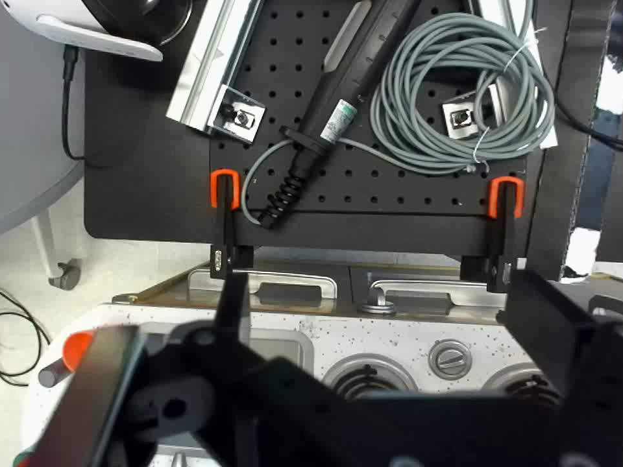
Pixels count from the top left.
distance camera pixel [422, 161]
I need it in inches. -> About 17.5 in.
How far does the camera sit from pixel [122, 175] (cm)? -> Roughly 48.4 cm from the viewpoint.
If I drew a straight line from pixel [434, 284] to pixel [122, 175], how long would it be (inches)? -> That's roughly 18.9 in.
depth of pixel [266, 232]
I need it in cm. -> Close to 48.1 cm.
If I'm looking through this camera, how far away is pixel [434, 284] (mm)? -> Close to 738 mm.
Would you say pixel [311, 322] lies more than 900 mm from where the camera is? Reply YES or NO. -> NO
